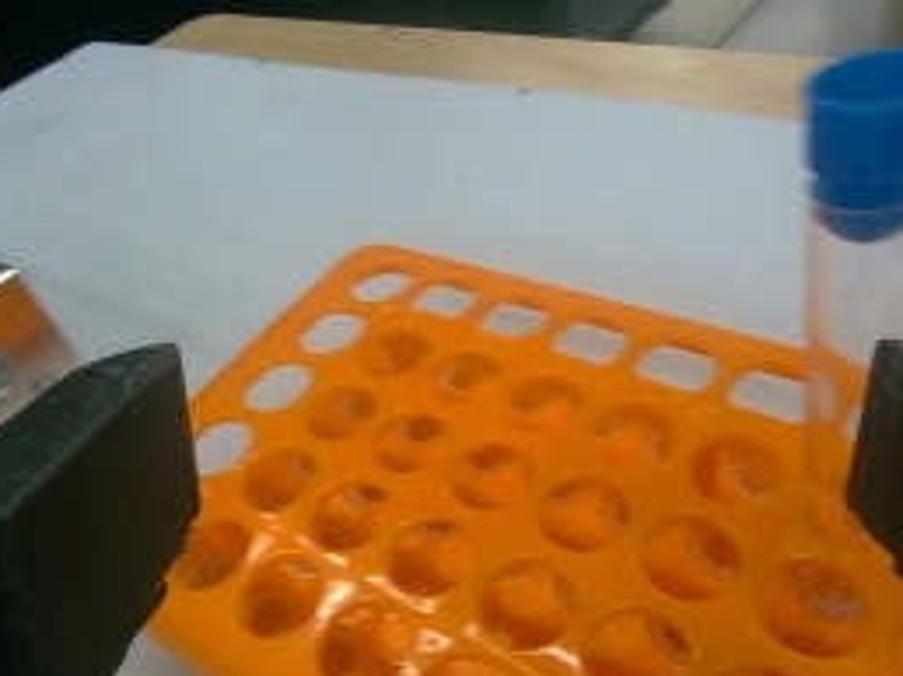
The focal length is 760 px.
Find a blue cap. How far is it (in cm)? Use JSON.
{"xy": [880, 96], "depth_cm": 9.5}
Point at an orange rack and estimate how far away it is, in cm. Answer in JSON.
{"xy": [512, 590], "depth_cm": 14.5}
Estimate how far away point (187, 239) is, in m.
0.356
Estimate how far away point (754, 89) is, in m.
0.389
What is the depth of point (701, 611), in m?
0.133
